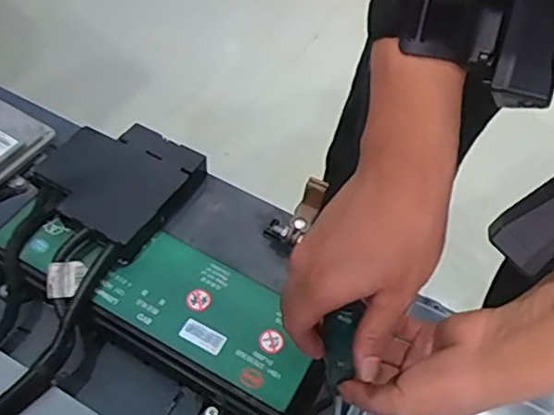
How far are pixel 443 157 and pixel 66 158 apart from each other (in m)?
0.45

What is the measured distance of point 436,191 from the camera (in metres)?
0.32

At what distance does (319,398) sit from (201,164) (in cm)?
27.9

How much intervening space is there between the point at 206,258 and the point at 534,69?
387mm

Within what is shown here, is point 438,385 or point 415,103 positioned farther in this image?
point 438,385

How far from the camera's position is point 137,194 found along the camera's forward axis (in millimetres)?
615

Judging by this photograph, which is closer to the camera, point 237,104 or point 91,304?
point 91,304

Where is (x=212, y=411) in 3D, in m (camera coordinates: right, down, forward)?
(-0.061, 0.196, 0.568)

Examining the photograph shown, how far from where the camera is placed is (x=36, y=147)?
727 mm

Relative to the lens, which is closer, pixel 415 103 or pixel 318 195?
pixel 415 103

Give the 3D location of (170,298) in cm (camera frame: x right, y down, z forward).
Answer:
(-10.4, 8.9, 58.0)

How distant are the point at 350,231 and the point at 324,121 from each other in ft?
3.02

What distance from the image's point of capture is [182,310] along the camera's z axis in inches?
22.59

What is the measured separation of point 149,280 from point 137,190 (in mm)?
96

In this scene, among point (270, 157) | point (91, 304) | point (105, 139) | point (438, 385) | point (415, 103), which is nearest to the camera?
point (415, 103)

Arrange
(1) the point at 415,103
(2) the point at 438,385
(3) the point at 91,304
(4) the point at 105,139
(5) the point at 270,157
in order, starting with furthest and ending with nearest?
(5) the point at 270,157 > (4) the point at 105,139 > (3) the point at 91,304 > (2) the point at 438,385 > (1) the point at 415,103

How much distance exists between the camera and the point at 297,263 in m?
0.35

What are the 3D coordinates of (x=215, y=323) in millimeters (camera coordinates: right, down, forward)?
(-59, 112, 569)

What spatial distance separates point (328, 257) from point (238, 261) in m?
0.30

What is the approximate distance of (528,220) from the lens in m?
0.32

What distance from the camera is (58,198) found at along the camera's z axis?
0.62 meters

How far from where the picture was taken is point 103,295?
1.892 ft

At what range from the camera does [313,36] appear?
55.78 inches
